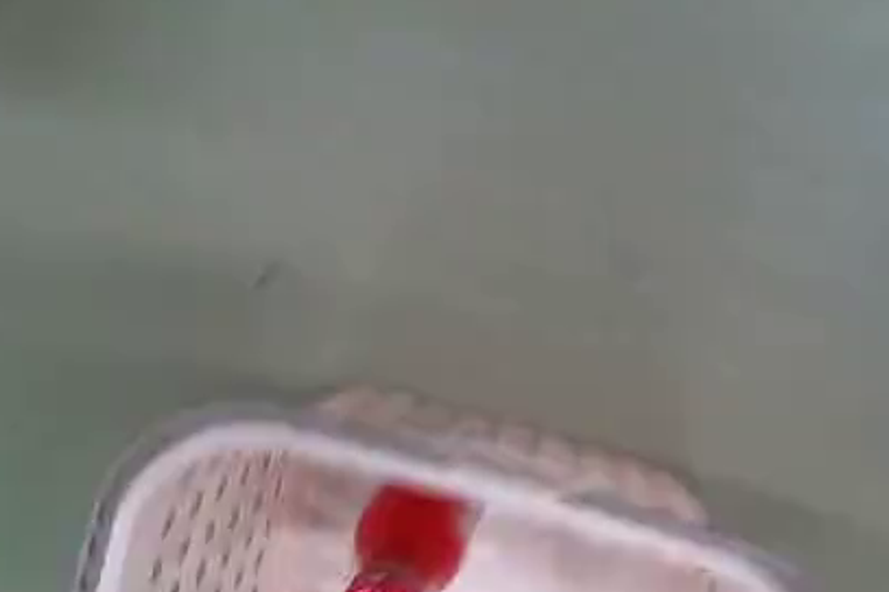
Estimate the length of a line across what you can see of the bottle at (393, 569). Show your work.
Actual span: about 4.4 cm
Edge pixels: (357, 557), (444, 587)
Span in pixels = sqrt((444 - 357)^2 + (587 - 557)^2) = 92 px
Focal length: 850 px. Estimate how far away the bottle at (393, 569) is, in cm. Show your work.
Depth = focal length * actual span / span in pixels = 850 * 4.4 / 92 = 40.7 cm
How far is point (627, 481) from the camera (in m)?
0.464
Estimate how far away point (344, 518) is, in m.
0.494
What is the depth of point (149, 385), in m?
0.492
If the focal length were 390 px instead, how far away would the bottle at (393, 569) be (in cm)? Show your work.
Depth = focal length * actual span / span in pixels = 390 * 4.4 / 92 = 18.7 cm
